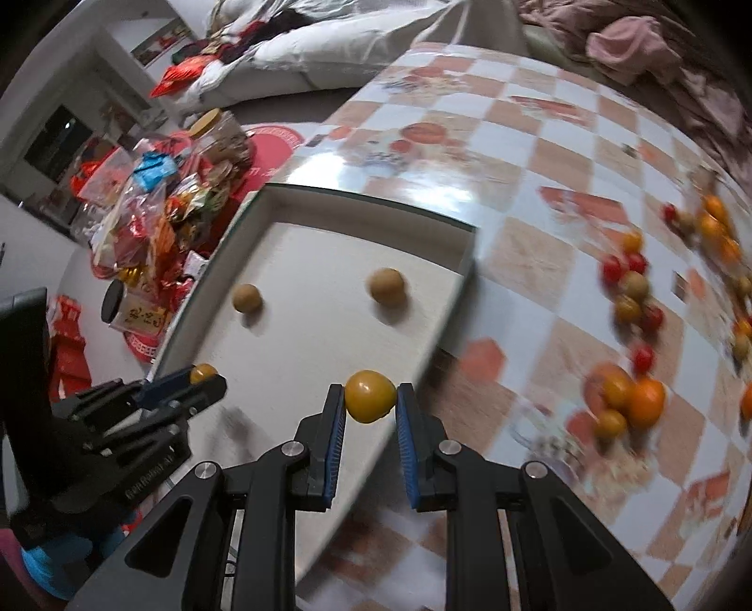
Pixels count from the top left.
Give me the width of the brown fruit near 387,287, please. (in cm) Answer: 2.6 cm
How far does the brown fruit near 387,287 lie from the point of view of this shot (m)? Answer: 0.190 m
